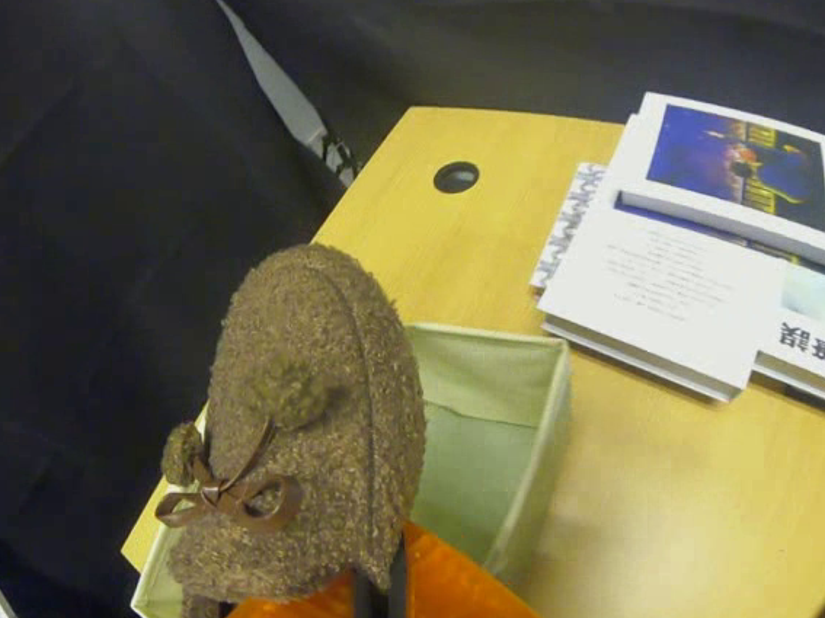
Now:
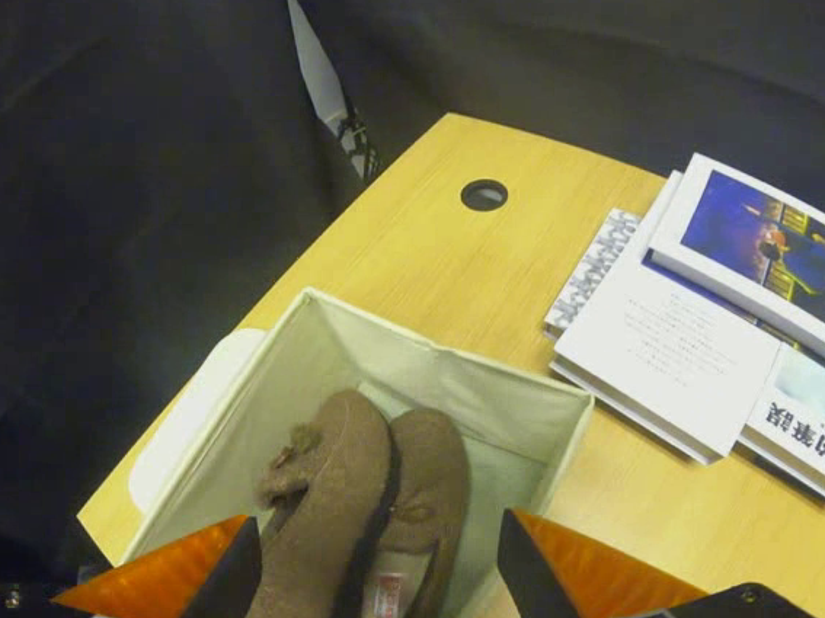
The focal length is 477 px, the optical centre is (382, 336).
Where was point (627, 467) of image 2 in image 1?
[646, 418]
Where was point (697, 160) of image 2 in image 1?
[650, 99]
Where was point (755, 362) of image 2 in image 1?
[754, 284]
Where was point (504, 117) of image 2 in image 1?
[464, 100]
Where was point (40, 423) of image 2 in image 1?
[82, 472]
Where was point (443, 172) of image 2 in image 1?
[413, 164]
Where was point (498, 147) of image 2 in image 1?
[462, 129]
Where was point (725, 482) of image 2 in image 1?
[755, 417]
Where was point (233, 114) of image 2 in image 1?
[208, 148]
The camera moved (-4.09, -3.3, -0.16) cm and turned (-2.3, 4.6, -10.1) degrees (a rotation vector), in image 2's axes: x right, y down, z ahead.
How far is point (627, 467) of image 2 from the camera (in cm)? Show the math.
Same point in image 1: (646, 418)
Lens distortion: too large to triangulate
Estimated depth ≈ 36.7 cm
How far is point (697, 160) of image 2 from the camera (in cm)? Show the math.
Same point in image 1: (650, 99)
Lens distortion: too large to triangulate
Estimated depth ≈ 38.8 cm
